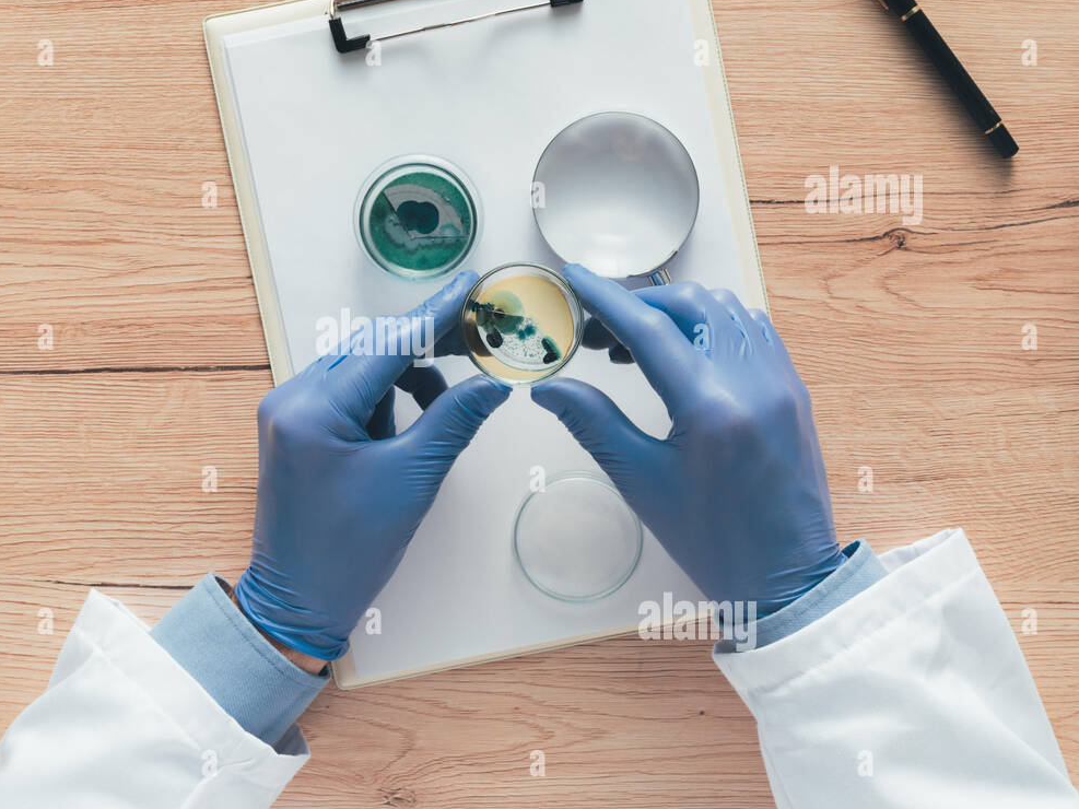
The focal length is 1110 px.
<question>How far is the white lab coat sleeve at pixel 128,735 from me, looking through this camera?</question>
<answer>I'd say 19 inches.</answer>
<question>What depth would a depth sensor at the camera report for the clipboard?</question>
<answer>I'd say 20 inches.</answer>
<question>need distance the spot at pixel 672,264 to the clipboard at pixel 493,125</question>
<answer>approx 4 inches</answer>
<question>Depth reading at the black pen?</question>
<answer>The black pen sits about 20 inches away.</answer>
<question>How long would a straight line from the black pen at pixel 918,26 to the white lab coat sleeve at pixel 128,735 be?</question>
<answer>Just about 19 inches.</answer>
